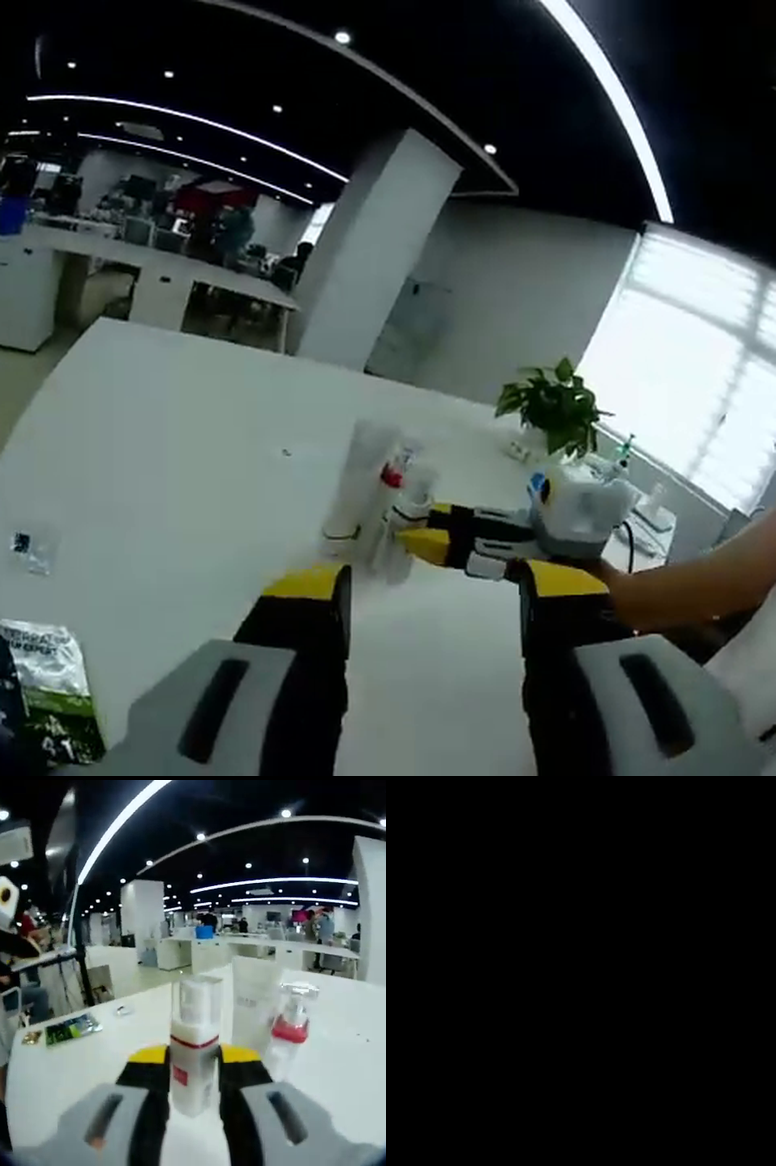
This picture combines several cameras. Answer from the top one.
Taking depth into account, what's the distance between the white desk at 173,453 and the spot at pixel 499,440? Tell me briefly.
106.9 cm or so.
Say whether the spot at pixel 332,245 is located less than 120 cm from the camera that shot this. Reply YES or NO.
NO
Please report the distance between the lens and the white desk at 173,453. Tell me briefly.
It's about 42.2 cm away.
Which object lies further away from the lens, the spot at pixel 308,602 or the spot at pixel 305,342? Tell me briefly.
The spot at pixel 305,342 is deeper.
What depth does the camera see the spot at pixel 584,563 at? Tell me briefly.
23.0 cm from the camera.
